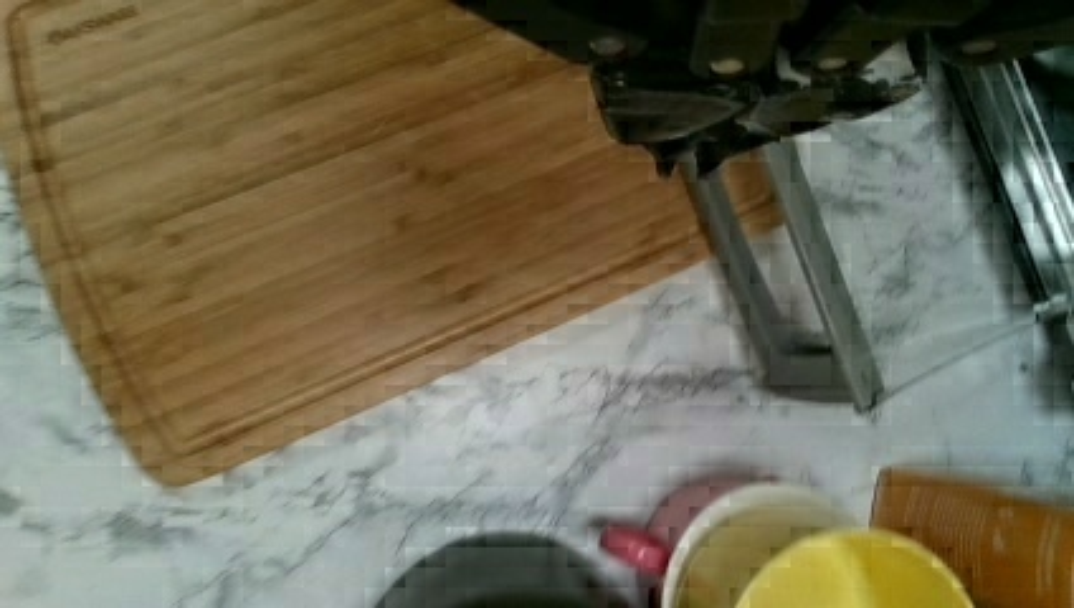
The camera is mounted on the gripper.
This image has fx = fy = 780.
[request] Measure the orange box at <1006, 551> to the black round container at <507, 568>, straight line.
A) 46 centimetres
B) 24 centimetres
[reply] B) 24 centimetres
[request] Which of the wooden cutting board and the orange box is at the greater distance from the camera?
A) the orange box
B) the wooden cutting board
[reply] B) the wooden cutting board
